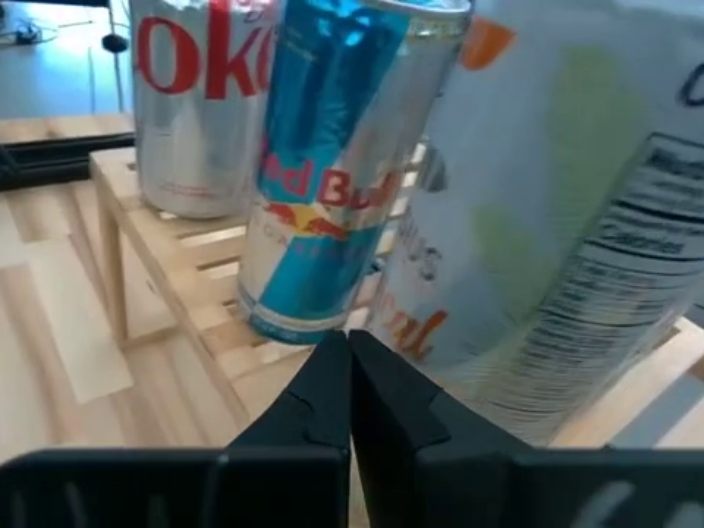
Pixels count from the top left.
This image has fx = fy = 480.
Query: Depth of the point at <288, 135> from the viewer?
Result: Maybe 14.8 cm.
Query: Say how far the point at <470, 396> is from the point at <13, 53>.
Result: Close to 374.7 cm.
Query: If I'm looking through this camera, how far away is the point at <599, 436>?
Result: Roughly 20.6 cm from the viewpoint.
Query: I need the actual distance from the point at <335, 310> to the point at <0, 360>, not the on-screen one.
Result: Around 30.3 cm, point to point.
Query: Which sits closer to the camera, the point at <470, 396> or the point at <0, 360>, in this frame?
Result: I'd say the point at <470, 396>.
